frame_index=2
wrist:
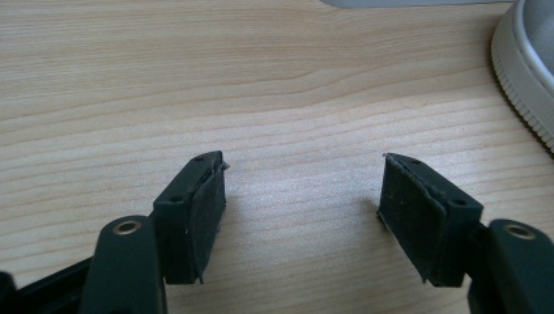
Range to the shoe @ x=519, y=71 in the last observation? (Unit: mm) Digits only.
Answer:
127
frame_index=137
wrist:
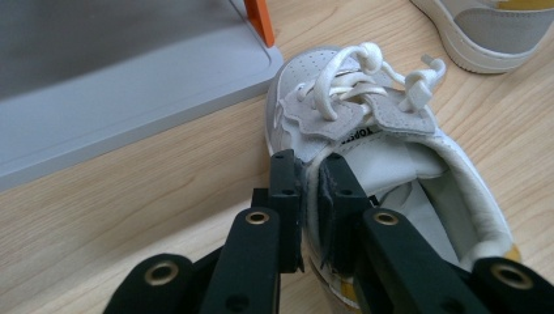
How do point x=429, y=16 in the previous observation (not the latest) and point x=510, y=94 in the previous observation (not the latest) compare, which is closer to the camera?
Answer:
point x=510, y=94 in the previous observation (not the latest)
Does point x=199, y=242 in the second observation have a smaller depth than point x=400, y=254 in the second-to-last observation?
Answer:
no
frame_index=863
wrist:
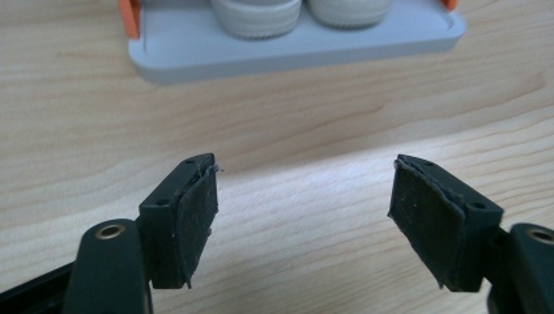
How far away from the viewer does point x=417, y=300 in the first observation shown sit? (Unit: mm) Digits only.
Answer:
92
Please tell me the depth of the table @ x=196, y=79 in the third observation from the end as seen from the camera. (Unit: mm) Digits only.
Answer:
140
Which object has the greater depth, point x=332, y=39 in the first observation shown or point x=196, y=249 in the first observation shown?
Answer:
point x=332, y=39 in the first observation shown
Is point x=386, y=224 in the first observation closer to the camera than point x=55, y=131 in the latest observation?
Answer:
yes
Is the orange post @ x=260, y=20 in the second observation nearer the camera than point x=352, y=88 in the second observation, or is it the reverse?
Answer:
point x=352, y=88 in the second observation
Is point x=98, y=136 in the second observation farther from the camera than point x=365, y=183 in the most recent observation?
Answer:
yes
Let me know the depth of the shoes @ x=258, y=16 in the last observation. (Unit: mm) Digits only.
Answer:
179
